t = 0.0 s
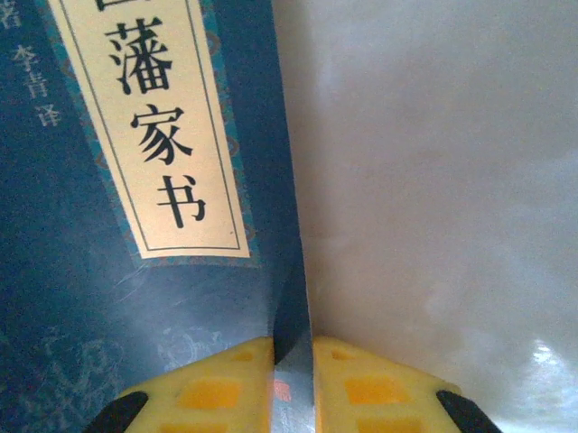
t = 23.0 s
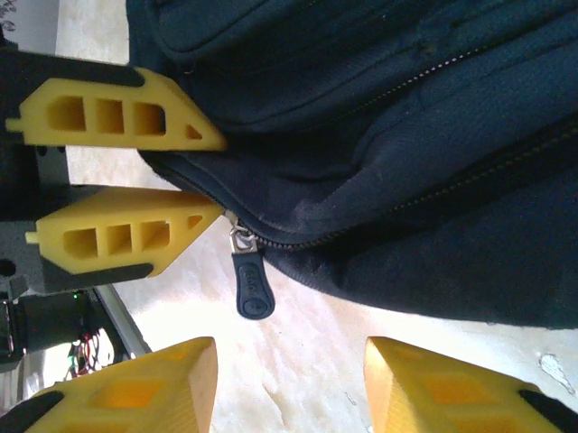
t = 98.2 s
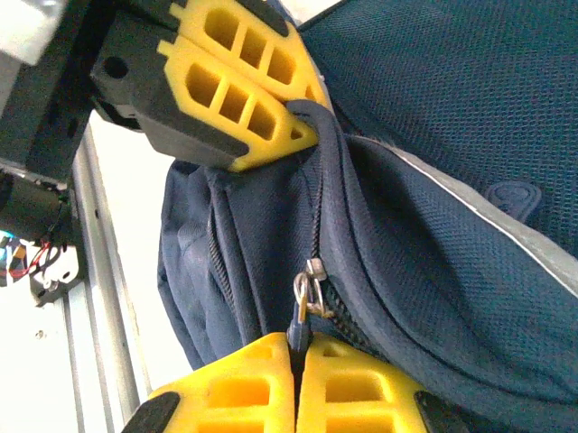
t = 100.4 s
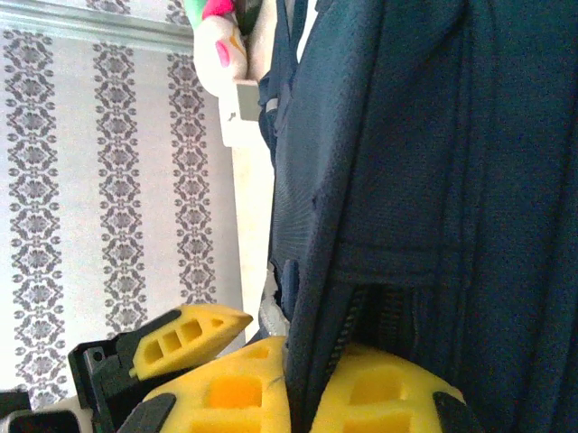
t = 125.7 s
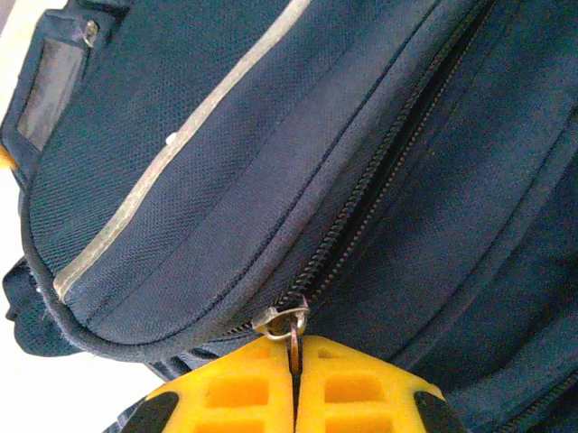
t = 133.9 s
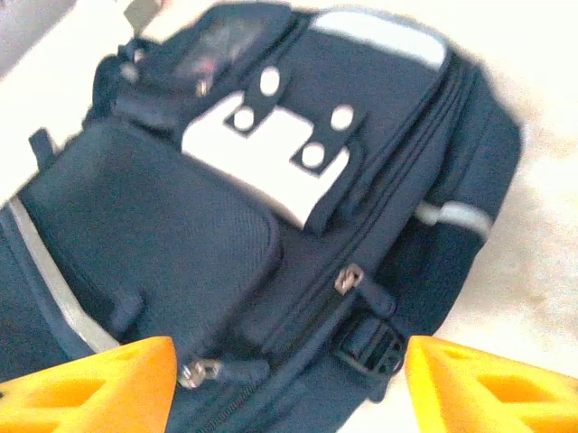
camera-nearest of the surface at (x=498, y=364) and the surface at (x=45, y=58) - the surface at (x=498, y=364)
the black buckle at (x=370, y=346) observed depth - 203 mm
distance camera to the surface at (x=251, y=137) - 238 mm
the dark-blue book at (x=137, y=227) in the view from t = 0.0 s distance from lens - 95 mm
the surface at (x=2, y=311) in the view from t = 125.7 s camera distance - 355 mm
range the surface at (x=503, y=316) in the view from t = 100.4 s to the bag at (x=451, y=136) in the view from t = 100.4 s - 41 mm
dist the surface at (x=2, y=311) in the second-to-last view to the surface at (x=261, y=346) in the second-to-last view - 397 mm
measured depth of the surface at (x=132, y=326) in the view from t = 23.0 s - 340 mm
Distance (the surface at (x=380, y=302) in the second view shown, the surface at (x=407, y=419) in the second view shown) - 49 mm
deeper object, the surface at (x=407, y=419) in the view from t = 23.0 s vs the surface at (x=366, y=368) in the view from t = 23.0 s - the surface at (x=366, y=368) in the view from t = 23.0 s
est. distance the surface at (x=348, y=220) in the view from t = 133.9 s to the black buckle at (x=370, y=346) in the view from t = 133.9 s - 74 mm
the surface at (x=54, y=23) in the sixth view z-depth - 561 mm
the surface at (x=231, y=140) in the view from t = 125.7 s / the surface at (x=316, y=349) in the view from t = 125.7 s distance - 66 mm
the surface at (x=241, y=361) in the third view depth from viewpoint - 75 mm
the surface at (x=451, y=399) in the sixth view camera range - 70 mm
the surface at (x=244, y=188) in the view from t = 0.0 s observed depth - 79 mm
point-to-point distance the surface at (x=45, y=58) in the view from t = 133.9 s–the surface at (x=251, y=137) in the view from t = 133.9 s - 480 mm
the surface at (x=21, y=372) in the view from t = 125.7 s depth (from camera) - 321 mm
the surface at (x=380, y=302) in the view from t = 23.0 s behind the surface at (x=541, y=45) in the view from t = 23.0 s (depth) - 28 mm
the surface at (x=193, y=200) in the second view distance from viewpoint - 137 mm
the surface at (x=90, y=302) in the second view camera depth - 396 mm
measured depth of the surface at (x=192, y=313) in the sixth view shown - 176 mm
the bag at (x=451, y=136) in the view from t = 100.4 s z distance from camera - 74 mm
